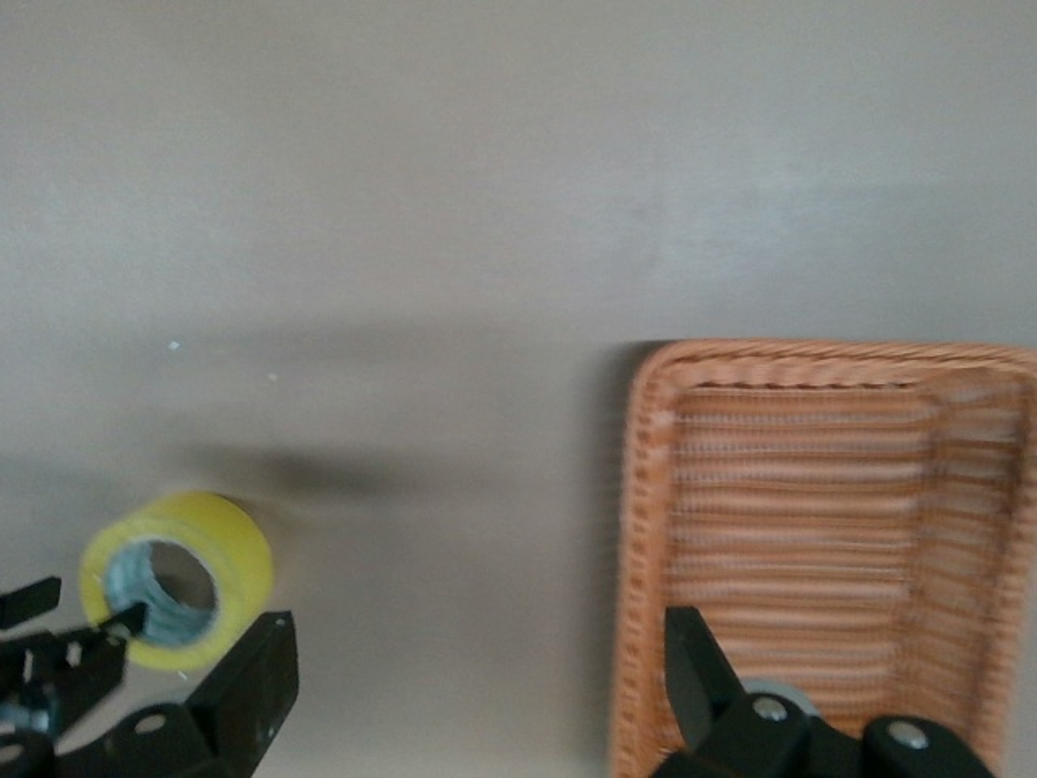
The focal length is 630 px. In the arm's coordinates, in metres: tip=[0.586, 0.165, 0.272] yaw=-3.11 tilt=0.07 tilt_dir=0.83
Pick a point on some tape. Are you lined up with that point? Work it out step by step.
Tape: at (196, 527)
Where the gripper would land: (519, 417)
Offset right in the image ≈ -0.204 m
Offset up in the image ≈ -0.060 m
Image right, in the arm's axes = (cos(yaw), sin(yaw)) = (cos(-3.11), sin(-3.11)) = (-1.000, -0.032)
Image up, in the arm's axes = (-sin(yaw), cos(yaw)) = (0.032, -1.000)
Move = offset right * image right + offset up * image up = -0.204 * (-1.000, -0.032) + (-0.060) * (0.032, -1.000) = (0.202, 0.067) m
Goal = tip + move = (0.586, 0.165) + (0.202, 0.067) = (0.788, 0.232) m
Length of the move = sqrt(0.202^2 + 0.067^2) = 0.213 m
Lined up (within 0.02 m)? 0.213 >= 0.02, so no
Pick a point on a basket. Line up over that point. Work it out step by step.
Basket: at (830, 495)
Where the gripper would land: (519, 417)
Offset right in the image ≈ 0.209 m
Offset up in the image ≈ -0.056 m
Image right, in the arm's axes = (cos(yaw), sin(yaw)) = (cos(-3.11), sin(-3.11)) = (-1.000, -0.032)
Image up, in the arm's axes = (-sin(yaw), cos(yaw)) = (0.032, -1.000)
Move = offset right * image right + offset up * image up = 0.209 * (-1.000, -0.032) + (-0.056) * (0.032, -1.000) = (-0.211, 0.049) m
Goal = tip + move = (0.586, 0.165) + (-0.211, 0.049) = (0.375, 0.214) m
Length of the move = sqrt((-0.211)^2 + 0.049^2) = 0.217 m
Already lined up (within 0.02 m)? 0.217 >= 0.02, so no
